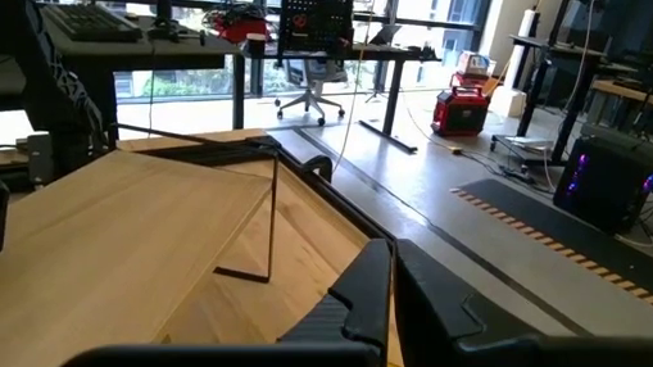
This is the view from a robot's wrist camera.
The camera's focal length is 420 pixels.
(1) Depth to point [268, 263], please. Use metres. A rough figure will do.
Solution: ~0.54 metres
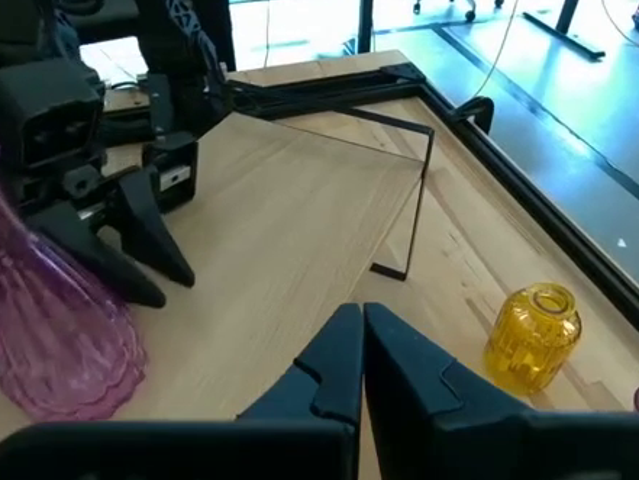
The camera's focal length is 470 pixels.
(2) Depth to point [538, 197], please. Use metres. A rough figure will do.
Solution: ~0.57 metres
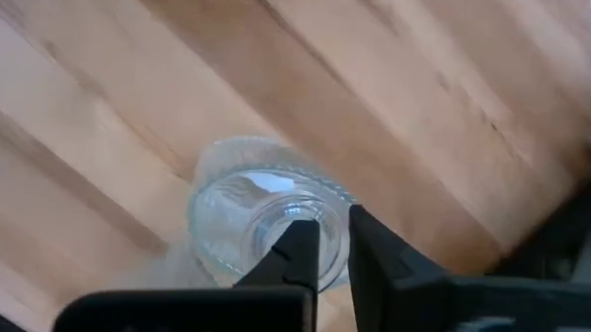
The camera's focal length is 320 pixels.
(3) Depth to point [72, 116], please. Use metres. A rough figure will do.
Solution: ~0.16 metres
